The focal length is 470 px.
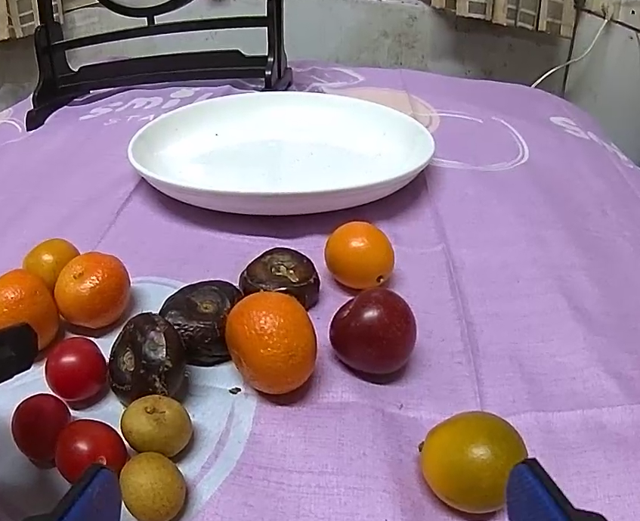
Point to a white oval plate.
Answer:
(186,184)

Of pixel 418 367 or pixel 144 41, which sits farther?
pixel 144 41

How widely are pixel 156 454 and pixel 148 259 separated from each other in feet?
0.519

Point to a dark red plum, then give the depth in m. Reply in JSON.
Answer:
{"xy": [372, 331], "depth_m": 0.197}

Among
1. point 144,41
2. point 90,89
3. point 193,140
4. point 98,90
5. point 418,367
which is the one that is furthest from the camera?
point 144,41

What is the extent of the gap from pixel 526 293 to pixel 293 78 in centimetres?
49.8

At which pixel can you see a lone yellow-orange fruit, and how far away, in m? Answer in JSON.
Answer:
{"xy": [472, 460], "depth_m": 0.145}

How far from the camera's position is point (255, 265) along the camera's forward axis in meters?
0.249

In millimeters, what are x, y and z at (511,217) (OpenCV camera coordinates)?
(146, -37, 335)

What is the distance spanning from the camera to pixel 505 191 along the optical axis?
0.368 metres

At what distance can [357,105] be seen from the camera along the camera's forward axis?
470 mm

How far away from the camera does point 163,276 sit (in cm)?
27.3

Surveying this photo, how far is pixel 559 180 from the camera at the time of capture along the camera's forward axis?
1.291 ft

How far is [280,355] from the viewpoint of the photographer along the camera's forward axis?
0.182 m

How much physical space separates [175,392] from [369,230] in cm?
13.6

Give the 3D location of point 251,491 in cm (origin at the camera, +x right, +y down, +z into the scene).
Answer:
(-2.7, 8.9, 16.2)

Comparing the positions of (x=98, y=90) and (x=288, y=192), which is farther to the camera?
(x=98, y=90)

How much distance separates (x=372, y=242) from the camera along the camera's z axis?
25.4 centimetres

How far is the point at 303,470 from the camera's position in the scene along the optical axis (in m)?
0.171

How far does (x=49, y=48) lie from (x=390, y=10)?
821 millimetres
